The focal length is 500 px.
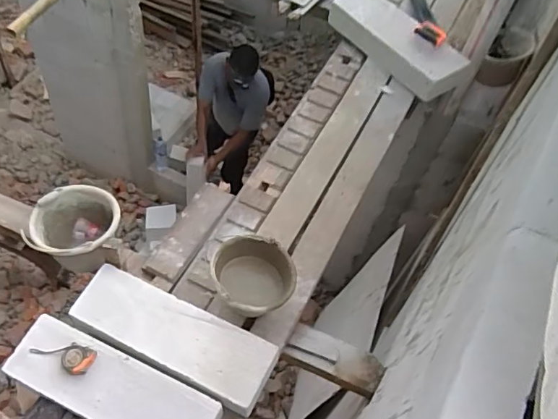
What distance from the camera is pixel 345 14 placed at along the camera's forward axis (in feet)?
7.85

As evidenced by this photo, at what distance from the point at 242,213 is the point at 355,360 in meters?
0.66

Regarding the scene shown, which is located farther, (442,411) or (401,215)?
(401,215)

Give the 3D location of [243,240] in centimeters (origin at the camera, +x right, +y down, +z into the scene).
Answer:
(-11.4, 10.0, 152.8)

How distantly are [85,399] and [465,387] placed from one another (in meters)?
0.99

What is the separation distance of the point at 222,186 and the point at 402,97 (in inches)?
33.48

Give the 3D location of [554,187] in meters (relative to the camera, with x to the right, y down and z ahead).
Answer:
(0.517, -0.034, 1.047)

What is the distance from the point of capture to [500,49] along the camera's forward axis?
100.84 inches

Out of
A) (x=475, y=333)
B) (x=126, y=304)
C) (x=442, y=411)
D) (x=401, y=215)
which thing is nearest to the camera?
(x=442, y=411)

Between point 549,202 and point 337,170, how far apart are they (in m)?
0.98

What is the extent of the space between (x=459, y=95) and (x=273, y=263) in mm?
1358

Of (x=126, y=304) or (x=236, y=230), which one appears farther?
(x=236, y=230)

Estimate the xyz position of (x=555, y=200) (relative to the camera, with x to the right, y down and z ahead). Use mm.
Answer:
(508, -9, 1024)

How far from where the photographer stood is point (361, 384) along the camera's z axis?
5.028ft

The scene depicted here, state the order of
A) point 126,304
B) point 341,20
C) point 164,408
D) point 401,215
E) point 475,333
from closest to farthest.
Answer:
point 475,333, point 164,408, point 126,304, point 341,20, point 401,215

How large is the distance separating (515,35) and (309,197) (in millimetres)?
1380

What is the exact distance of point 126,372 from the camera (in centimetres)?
130.1

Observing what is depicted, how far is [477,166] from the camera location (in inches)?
77.66

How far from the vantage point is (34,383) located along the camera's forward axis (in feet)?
4.21

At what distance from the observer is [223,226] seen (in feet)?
5.87

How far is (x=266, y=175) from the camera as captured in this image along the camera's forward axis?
193.2 cm

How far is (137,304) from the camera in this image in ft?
4.70

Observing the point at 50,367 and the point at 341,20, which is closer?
the point at 50,367
